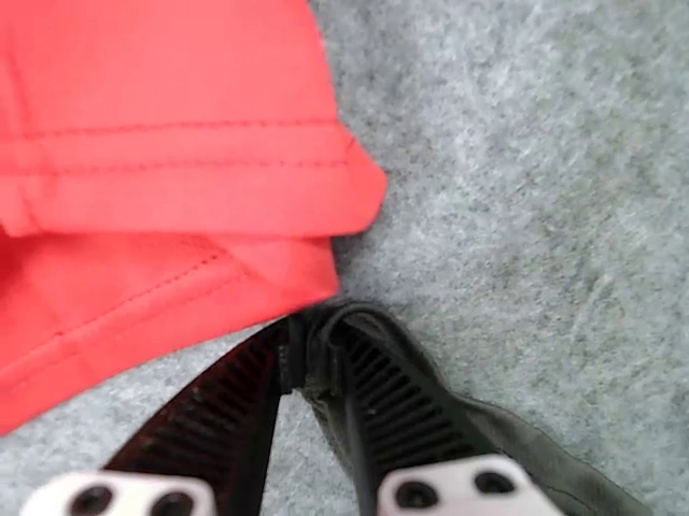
Judging by eye, the dark cloth at (538, 452) is 13.5 cm from the camera.
Checking pixel (140, 456) against pixel (641, 18), the farther from the camera turns out to be pixel (641, 18).
Of pixel (440, 407) and pixel (335, 358), the one sitting further away is pixel (335, 358).
The picture puts pixel (680, 195) at a depth of 11.8 cm.
The dark cloth at (538, 452) lies at a distance from pixel (680, 195) of about 7.6 cm.
The estimated depth of pixel (577, 48) from the camera is 10.5 cm.
